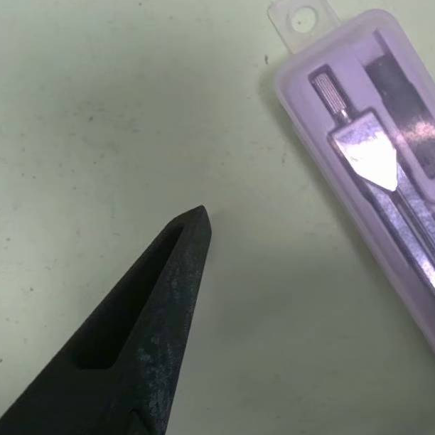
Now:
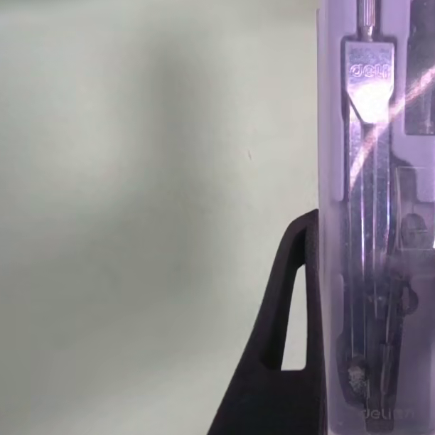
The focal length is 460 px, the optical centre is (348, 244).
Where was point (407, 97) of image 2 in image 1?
moved
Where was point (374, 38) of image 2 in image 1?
moved
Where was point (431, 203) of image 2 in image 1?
moved
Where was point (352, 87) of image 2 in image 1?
moved
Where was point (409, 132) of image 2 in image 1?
moved
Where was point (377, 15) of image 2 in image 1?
moved
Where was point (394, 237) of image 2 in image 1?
moved
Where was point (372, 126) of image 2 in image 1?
moved
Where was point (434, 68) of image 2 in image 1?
moved
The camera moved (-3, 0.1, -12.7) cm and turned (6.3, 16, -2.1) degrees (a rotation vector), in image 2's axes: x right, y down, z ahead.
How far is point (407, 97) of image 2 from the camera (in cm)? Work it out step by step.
In image 1: it moved, so can't triangulate
Estimated depth ≈ 10.3 cm
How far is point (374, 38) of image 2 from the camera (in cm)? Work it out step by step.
In image 1: it moved, so can't triangulate
Estimated depth ≈ 10.1 cm
